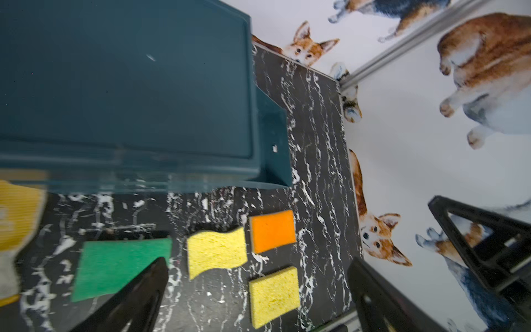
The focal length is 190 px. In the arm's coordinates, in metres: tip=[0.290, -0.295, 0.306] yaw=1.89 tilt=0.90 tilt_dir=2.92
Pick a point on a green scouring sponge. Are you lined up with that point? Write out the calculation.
Green scouring sponge: pixel (113, 262)
Spot straight below the gripper: (171, 230)
Error right in the picture ≈ -0.075 m
Error up in the picture ≈ -0.036 m
Picture right, in the arm's axes = (cos(yaw), sin(yaw)) = (cos(1.89), sin(1.89)) = (-0.314, 0.949)
Picture up, in the arm's axes = (-sin(yaw), cos(yaw)) = (-0.949, -0.314)
Move = error right * picture right + error up * picture up = -0.075 * (-0.314, 0.949) + (-0.036) * (-0.949, -0.314) = (0.058, -0.060) m
Target = tip + move = (0.290, -0.295) + (0.058, -0.060) = (0.348, -0.355) m
Distance to move = sqrt(0.058^2 + (-0.060)^2) = 0.083 m
Lined up (within 0.02 m)? 0.083 >= 0.02, so no
